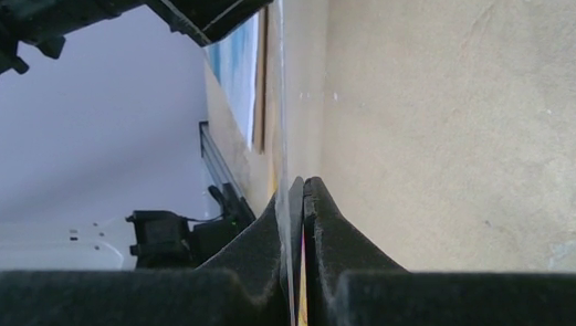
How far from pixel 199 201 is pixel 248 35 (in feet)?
1.664

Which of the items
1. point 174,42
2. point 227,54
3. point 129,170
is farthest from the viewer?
point 129,170

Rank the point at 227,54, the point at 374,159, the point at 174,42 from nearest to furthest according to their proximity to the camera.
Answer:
1. the point at 374,159
2. the point at 227,54
3. the point at 174,42

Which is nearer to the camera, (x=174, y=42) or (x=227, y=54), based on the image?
(x=227, y=54)

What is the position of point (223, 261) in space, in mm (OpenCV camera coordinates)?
(-11, 17, 84)

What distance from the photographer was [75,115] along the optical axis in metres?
0.783

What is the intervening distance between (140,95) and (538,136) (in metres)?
0.725

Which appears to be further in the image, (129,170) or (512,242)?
(129,170)

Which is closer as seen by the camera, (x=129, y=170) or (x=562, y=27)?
(x=562, y=27)

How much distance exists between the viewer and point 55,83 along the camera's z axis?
0.751 meters

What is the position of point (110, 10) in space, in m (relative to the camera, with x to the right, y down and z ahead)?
(-0.121, -0.104, 0.325)

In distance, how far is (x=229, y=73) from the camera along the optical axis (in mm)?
605

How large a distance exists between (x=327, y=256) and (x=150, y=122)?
2.600ft

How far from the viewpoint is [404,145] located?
26.0cm

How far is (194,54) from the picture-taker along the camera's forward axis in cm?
80.2

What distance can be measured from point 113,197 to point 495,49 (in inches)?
31.62

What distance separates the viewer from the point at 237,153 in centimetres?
64.8

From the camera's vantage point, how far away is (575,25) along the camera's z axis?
0.492ft

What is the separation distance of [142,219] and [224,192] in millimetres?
145

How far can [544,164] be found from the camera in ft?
0.563

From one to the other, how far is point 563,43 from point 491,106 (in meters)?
0.042

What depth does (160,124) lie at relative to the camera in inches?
33.10

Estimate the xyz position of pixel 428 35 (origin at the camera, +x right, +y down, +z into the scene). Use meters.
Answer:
(0.067, -0.060, 0.222)
